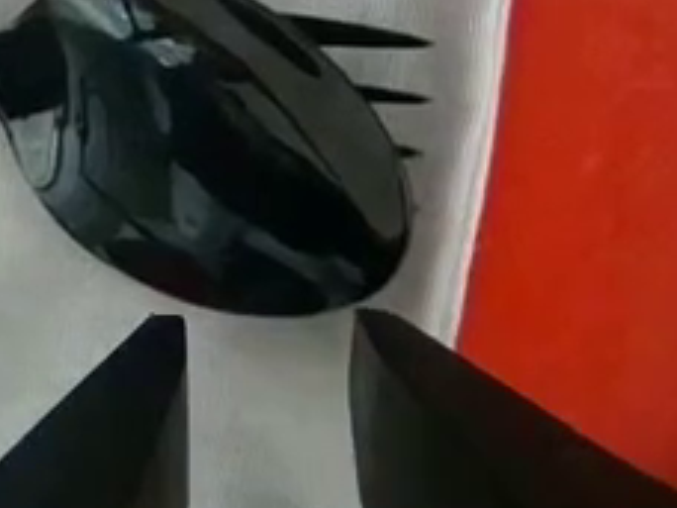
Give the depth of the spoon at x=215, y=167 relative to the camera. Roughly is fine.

12 cm

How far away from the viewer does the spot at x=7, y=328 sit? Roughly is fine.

14 cm

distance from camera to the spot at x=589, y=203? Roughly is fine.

14 cm

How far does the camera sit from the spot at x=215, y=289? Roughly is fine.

13 cm

